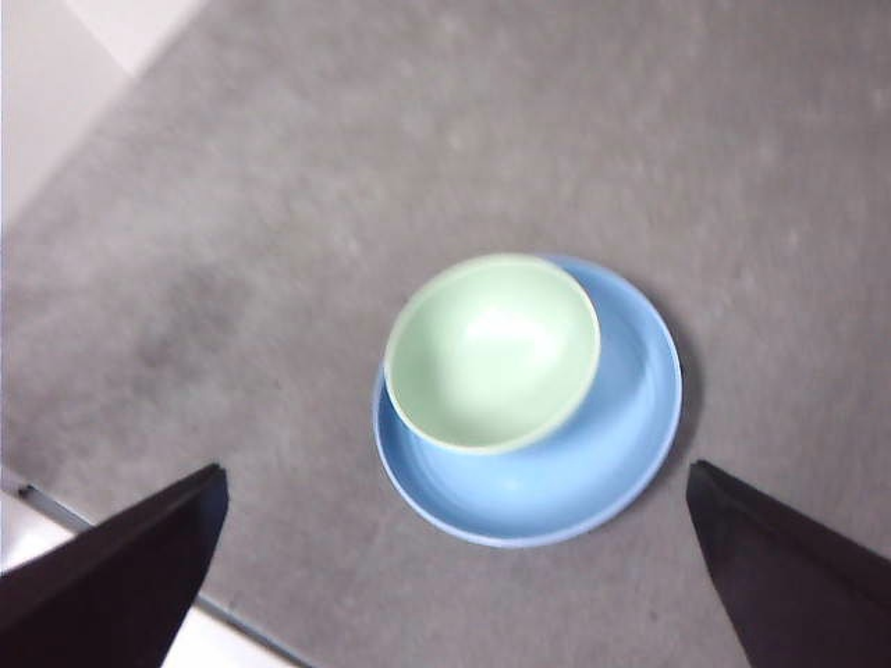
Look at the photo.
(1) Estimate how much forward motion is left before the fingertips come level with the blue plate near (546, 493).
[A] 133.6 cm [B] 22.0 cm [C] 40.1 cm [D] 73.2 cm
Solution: [B] 22.0 cm
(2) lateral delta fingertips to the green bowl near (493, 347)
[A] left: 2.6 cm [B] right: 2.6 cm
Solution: [B] right: 2.6 cm
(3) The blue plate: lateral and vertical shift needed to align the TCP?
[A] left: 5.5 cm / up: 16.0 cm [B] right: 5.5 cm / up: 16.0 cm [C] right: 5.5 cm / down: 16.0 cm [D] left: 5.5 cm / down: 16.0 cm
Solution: [C] right: 5.5 cm / down: 16.0 cm
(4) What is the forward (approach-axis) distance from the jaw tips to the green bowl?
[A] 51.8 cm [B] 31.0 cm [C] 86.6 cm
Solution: [B] 31.0 cm
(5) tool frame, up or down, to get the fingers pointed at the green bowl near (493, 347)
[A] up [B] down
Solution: [B] down
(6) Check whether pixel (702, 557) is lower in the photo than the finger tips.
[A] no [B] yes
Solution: [B] yes
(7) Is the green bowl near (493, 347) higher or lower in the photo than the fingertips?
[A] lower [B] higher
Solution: [B] higher
